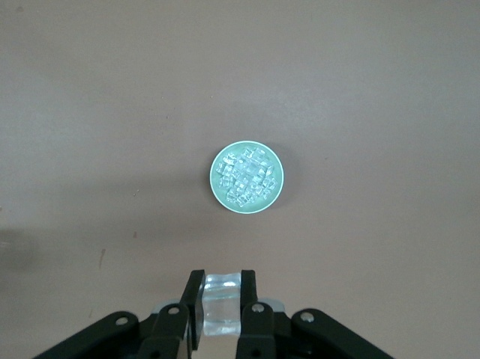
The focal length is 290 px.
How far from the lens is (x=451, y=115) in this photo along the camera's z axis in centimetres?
56.2

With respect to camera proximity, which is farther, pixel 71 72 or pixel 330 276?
pixel 330 276

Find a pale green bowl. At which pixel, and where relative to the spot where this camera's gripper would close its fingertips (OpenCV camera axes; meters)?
(212, 179), offset (-0.043, -0.061, 0.377)

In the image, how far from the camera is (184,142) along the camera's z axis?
571 mm

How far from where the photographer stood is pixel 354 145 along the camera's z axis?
571 millimetres

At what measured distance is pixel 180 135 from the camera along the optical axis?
569 mm

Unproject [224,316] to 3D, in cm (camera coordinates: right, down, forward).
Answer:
(-0.9, 7.0, 14.9)

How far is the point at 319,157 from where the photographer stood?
22.65 inches

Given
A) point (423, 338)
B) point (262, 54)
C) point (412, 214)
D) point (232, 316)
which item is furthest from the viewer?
point (423, 338)

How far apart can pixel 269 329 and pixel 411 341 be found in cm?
71.8

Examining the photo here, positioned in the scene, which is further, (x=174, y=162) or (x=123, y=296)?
(x=123, y=296)

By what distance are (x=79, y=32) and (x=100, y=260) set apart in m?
0.454

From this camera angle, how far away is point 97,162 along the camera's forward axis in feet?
1.893

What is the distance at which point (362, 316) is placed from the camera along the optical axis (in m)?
0.627

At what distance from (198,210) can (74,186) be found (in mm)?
255

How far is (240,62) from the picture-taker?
1.800 feet

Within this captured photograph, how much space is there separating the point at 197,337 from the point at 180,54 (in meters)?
0.528

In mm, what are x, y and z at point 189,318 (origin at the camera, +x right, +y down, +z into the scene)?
(-21, 55, 116)
